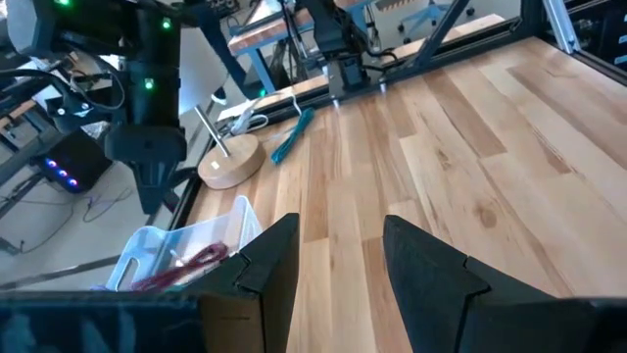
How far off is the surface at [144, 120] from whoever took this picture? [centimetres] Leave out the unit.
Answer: 31.5
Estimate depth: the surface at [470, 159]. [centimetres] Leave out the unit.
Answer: 45.9
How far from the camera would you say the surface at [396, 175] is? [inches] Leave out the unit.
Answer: 19.3
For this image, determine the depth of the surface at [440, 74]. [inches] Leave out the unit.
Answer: 26.4
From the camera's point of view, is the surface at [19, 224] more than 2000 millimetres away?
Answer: Yes.
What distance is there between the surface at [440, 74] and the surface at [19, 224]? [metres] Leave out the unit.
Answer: 3.891
